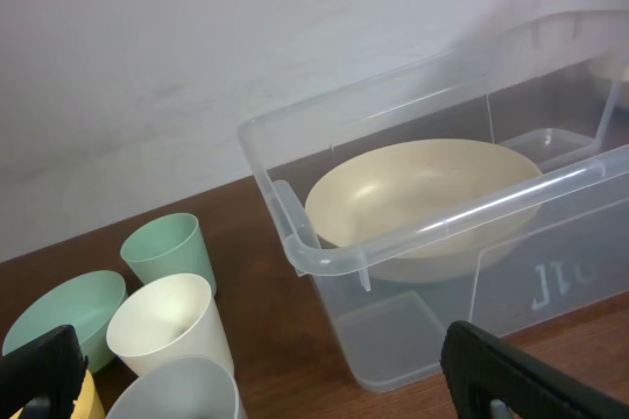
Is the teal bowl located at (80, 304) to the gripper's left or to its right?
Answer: Left.
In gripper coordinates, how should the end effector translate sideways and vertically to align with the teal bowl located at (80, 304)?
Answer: Left by 20.5 centimeters / down by 20.3 centimeters.
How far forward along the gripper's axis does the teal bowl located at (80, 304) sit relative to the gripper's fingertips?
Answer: 25.5 centimeters.
